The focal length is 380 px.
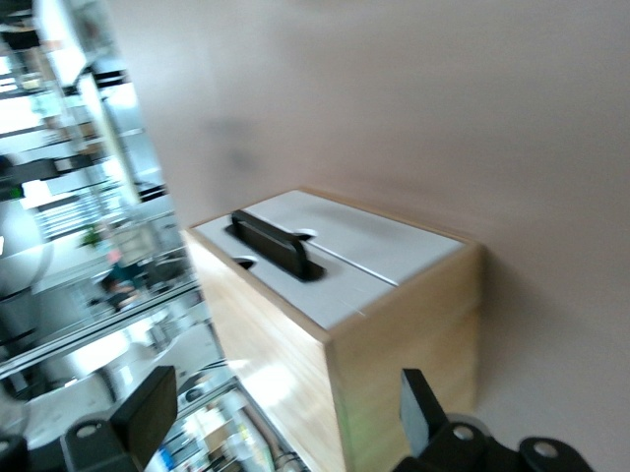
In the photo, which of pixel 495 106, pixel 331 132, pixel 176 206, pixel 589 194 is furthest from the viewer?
pixel 176 206

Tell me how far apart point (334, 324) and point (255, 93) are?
1.560ft

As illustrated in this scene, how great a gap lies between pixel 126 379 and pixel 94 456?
94.3 cm

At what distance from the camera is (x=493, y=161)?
1.138 ft

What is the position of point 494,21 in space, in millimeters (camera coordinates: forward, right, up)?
(300, 141, 172)

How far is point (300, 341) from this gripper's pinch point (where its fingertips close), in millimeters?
158

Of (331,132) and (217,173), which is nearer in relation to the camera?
(331,132)

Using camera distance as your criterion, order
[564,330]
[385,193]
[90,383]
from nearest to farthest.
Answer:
[564,330], [385,193], [90,383]

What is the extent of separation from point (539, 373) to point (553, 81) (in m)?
0.287

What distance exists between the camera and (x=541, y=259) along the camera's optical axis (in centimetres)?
34.5

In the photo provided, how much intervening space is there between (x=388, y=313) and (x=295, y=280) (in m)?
0.095

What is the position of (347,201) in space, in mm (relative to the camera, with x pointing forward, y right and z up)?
(548, 44, 52)

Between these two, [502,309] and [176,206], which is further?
[176,206]

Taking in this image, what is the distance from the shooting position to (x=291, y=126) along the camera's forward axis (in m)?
0.592

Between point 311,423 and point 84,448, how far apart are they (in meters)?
0.319

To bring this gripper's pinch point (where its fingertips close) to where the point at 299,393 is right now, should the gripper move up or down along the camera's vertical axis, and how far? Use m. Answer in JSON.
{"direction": "down", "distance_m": 0.095}

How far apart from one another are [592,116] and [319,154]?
1.154ft

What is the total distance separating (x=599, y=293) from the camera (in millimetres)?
315

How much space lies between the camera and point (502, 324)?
0.411 metres

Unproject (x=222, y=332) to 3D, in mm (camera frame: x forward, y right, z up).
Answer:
(553, -138, -139)

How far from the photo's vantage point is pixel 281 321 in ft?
1.113

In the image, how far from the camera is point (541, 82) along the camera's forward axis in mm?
289

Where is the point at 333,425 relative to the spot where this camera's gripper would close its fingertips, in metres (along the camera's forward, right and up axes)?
(0.172, 0.025, -0.107)

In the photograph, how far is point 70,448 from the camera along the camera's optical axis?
98 millimetres

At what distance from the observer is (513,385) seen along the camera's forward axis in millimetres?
431

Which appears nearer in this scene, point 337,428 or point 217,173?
point 337,428

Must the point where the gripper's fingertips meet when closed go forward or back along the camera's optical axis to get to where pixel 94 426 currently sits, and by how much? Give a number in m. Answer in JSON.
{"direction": "back", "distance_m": 0.057}
